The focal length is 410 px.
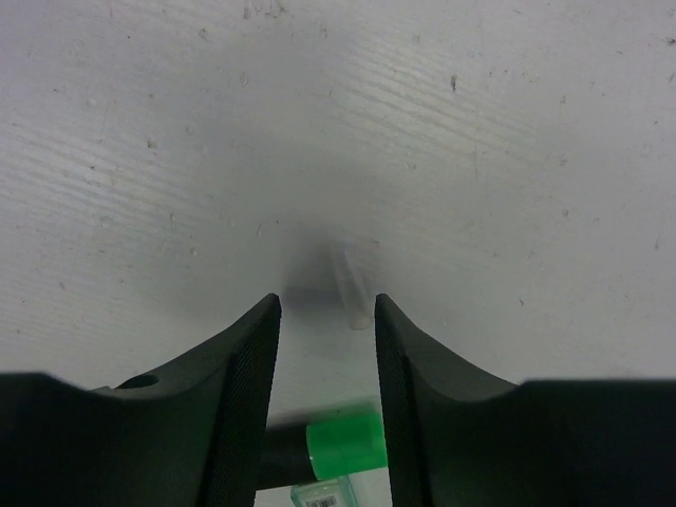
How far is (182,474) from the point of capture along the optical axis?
6.3cm

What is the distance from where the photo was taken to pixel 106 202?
0.454 ft

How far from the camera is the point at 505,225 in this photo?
151 millimetres

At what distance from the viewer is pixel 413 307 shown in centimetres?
16.1

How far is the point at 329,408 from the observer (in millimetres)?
176

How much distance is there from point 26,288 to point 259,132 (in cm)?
10.3

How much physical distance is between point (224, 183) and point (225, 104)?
0.03 m

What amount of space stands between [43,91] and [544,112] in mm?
160

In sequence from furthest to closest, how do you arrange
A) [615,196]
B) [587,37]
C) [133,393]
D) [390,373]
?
[615,196], [587,37], [390,373], [133,393]

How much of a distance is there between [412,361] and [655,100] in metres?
0.13

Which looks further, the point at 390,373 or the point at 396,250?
the point at 396,250

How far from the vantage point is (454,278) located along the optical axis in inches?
6.22

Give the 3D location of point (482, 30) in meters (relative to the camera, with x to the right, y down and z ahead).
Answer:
(0.043, -0.071, 0.127)

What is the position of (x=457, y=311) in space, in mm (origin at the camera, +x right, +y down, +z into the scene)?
(45, 22, 163)

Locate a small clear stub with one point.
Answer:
(351, 290)

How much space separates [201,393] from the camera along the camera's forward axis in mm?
71

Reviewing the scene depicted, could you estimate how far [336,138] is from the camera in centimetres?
13.6

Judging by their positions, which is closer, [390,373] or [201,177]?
[390,373]
